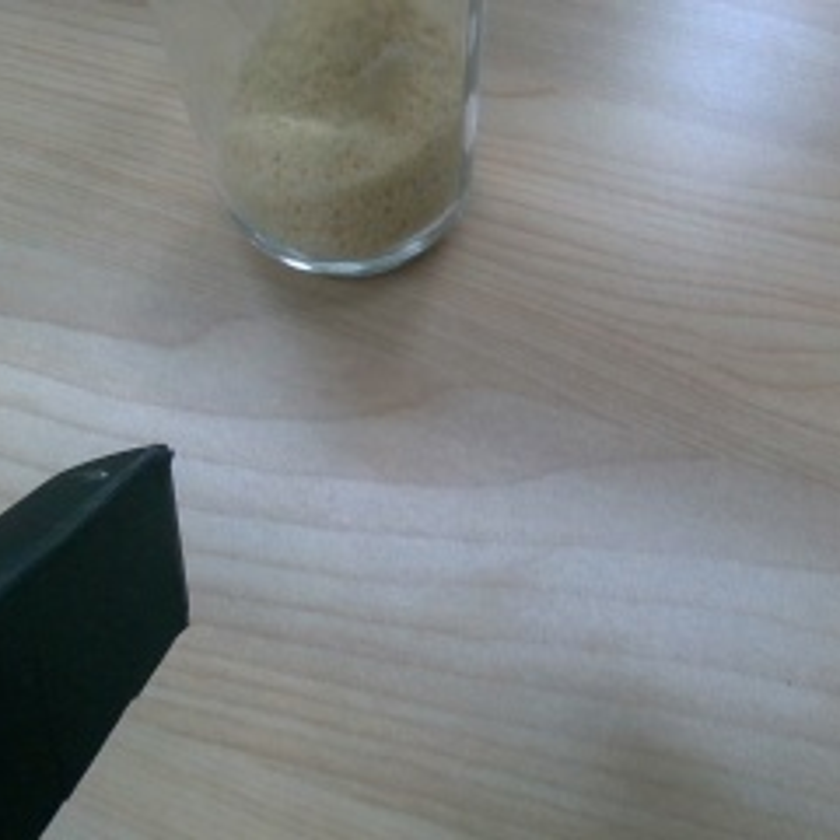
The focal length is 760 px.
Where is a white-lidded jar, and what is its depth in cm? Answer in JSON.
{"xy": [330, 82], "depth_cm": 12.4}
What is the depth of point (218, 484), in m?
0.16
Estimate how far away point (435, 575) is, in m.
0.15
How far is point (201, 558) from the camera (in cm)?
15.0
